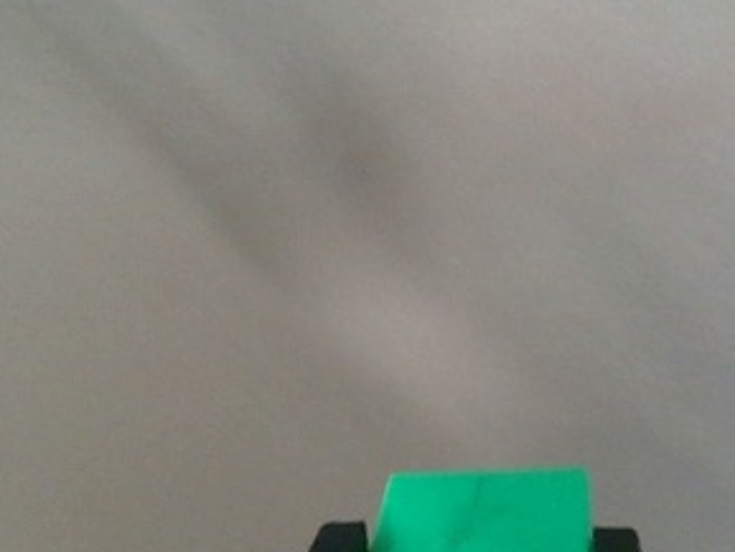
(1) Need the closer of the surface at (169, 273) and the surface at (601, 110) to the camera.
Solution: surface at (601, 110)
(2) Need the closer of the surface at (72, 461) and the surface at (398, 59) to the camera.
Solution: surface at (398, 59)
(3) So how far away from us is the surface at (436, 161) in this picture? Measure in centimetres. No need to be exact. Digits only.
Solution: 23
